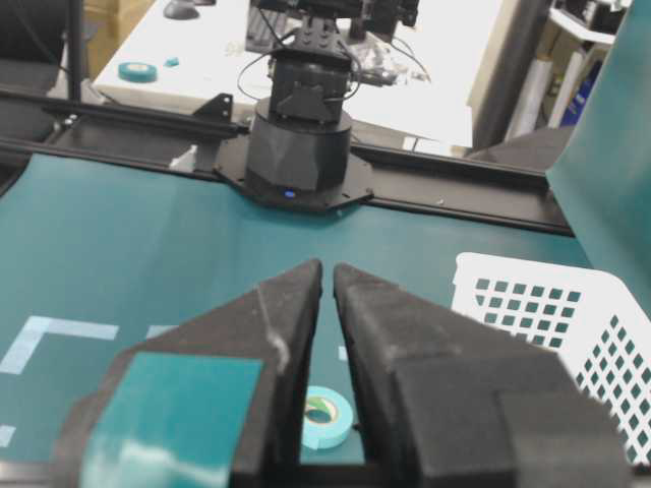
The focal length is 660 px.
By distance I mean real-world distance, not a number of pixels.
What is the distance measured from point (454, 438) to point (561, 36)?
2072 millimetres

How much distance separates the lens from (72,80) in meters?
0.915

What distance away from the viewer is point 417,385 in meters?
0.085

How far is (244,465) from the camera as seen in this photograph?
3.07 inches

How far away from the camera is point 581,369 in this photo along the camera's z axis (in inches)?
21.82

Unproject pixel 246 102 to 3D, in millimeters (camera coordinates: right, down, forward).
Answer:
(-108, -220, 962)

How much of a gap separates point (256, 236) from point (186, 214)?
0.085m

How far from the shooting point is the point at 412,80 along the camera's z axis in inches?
52.99

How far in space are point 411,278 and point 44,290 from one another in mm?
367

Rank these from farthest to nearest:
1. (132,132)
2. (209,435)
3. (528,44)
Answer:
(528,44) → (132,132) → (209,435)

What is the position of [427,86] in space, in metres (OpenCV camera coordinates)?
(0.215, -0.336, 1.331)

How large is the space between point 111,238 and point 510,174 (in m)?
0.556

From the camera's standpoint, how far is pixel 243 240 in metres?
0.720

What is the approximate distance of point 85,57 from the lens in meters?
0.932

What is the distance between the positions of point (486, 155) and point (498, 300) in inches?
34.83

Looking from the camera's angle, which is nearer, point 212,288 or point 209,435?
point 209,435

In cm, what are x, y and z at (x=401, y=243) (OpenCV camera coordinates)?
(9.4, -1.2, 77.3)

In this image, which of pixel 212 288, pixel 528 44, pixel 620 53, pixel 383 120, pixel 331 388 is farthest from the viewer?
pixel 528 44

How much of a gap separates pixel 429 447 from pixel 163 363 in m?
0.036

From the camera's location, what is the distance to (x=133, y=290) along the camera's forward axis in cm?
61.3

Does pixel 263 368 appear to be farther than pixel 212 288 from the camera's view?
No

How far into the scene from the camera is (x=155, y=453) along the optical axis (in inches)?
3.07
